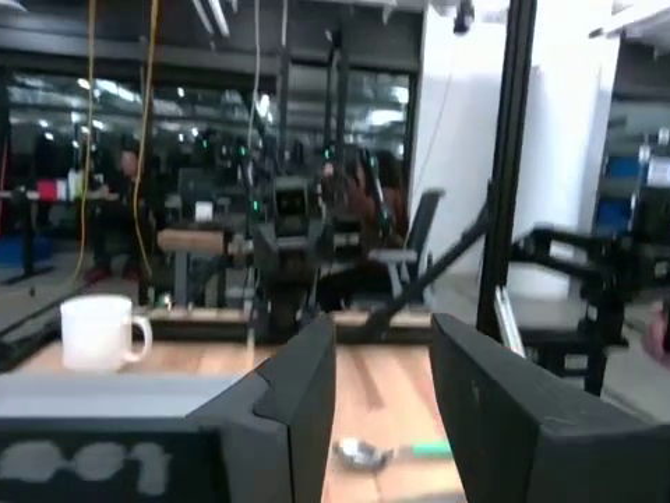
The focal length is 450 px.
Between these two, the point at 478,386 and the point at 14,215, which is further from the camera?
the point at 14,215

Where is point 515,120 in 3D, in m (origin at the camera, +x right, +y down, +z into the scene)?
(0.295, -0.213, 0.730)

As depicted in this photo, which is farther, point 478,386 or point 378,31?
point 378,31

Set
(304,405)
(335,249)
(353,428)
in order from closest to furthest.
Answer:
(304,405) < (353,428) < (335,249)

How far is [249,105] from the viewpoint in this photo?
13.053 feet

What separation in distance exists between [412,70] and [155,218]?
256.1 cm

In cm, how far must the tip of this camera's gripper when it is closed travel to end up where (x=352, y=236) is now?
50.5

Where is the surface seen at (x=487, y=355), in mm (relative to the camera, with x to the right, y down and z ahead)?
(27, 19, 80)

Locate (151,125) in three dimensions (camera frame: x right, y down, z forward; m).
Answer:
(-1.631, -1.124, 4.054)

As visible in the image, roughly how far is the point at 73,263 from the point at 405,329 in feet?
14.548

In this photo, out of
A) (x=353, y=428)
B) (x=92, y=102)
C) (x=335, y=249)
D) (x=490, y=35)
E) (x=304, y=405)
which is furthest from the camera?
(x=92, y=102)

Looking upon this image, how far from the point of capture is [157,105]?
4.031 m

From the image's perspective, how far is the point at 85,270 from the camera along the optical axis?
4246mm

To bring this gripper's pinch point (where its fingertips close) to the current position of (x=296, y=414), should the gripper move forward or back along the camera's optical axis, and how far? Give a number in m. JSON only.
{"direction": "back", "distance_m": 0.048}

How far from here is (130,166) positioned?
408.7cm

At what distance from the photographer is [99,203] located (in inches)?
161.10

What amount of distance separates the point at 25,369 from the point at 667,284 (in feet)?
3.256

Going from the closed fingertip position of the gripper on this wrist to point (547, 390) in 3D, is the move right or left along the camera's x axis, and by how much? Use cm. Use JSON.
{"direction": "right", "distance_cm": 1.9}

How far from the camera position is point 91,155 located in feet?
13.477

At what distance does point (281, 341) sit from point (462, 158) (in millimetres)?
3335

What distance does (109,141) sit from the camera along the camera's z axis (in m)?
4.108

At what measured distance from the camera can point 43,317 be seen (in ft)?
10.137

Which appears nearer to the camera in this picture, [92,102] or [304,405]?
[304,405]

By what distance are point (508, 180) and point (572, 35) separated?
3820 mm

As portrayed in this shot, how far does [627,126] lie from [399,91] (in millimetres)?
2424

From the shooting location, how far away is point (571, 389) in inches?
2.65

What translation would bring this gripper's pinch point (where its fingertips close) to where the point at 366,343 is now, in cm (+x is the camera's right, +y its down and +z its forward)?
(4.2, 13.7, 66.9)
